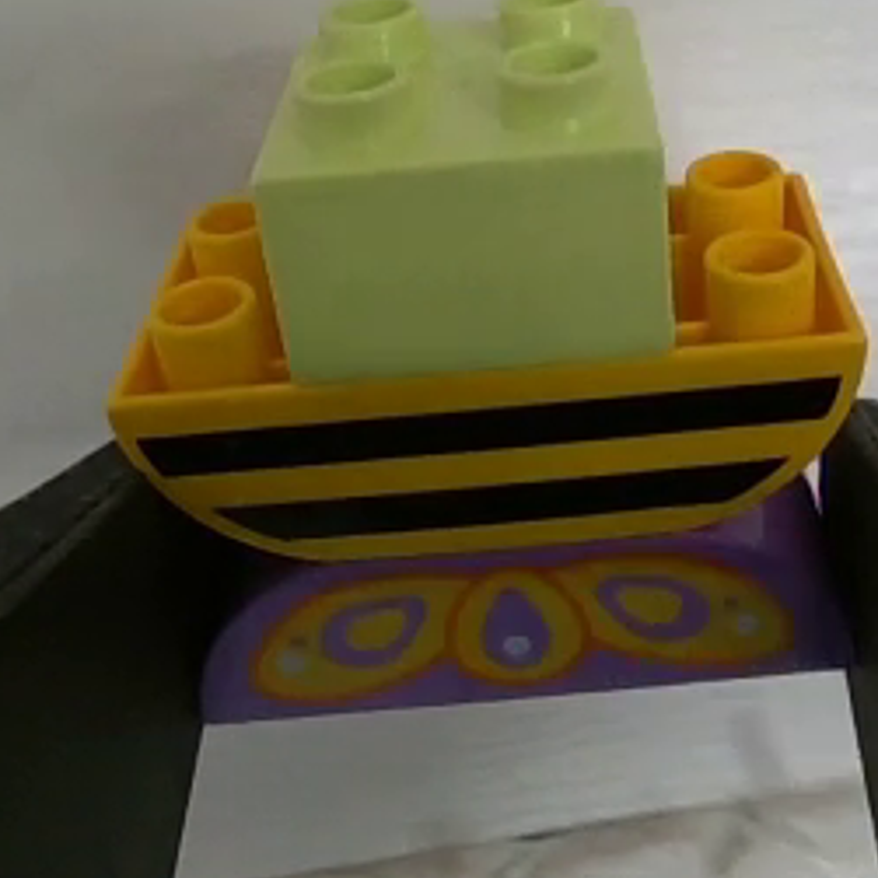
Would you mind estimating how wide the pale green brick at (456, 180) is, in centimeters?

About 3.2 centimeters, judging by the image.

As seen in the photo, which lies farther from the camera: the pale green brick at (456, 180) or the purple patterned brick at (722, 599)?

The purple patterned brick lies farther out.

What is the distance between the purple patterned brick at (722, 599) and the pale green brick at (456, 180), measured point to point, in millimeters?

49 millimeters or so.

